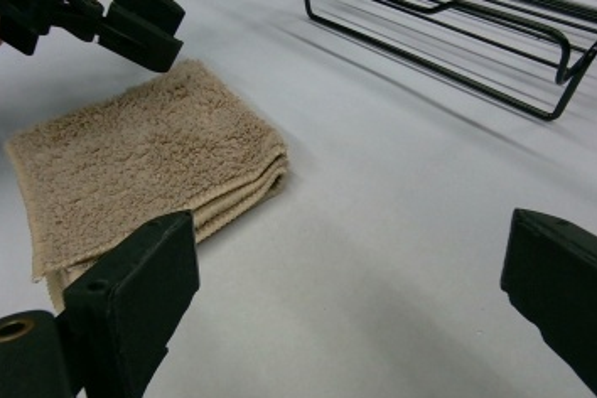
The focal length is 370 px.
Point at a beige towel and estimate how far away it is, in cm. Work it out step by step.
Pixel: (169, 149)
Edge pixels: (30, 225), (254, 115)
Size in pixels = √((254 - 30)² + (225 - 115)²) = 250 px
Real size ≈ 12.6 cm
Distance from the camera = focal length × real size / size in pixels = 370 × 12.6 / 250 = 18.6 cm
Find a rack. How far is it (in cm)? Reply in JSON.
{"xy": [500, 46], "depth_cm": 24.2}
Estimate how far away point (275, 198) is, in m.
0.193
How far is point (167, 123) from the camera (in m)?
0.217
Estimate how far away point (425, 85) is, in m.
0.232
